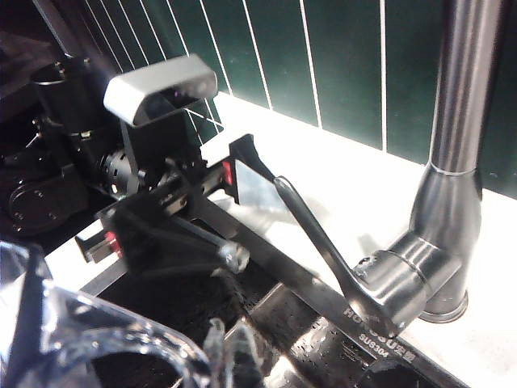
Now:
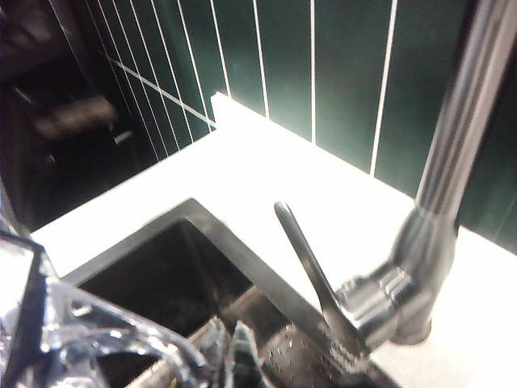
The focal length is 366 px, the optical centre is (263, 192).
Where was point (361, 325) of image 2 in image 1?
[386, 302]
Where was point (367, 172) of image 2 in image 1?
[380, 149]
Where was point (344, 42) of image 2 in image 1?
[336, 12]
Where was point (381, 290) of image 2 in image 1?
[404, 263]
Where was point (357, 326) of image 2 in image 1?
[381, 304]
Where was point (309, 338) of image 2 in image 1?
[337, 326]
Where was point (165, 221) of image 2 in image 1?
hidden
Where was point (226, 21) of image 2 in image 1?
[217, 16]
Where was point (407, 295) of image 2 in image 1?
[434, 263]
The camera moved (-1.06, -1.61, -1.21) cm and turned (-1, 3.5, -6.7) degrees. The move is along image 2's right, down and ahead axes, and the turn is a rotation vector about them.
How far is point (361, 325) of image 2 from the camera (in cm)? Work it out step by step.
In image 1: (386, 302)
Lens distortion: small
With the camera's turn undone = (386, 302) rotated by (1, -3.5, 6.7) degrees = (348, 305)
Shift in y = 305 - 325 = -20 px
Pixels from centre = 305 - 192 = 113 px
Depth = (focal length × move down - pixels from centre × move ahead) / shift = (366 × (-1.61) - 113 × (-1.21)) / (-20) = (-589.26 - (-136.73)) / (-20) = -452.53 / (-20) = 22.6 cm
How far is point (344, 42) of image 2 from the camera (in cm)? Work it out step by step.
In image 1: (336, 12)
Lens distortion: small
With the camera's turn undone = (336, 12) rotated by (1, -3.5, 6.7) degrees = (334, 15)
Shift in y = 15 - 42 = -27 px
Pixels from centre = 15 - 192 = -177 px
Depth = (focal length × move down - pixels from centre × move ahead) / shift = (366 × (-1.61) - (-177) × (-1.21)) / (-27) = (-589.26 - 214.17) / (-27) = -803.43 / (-27) = 29.8 cm
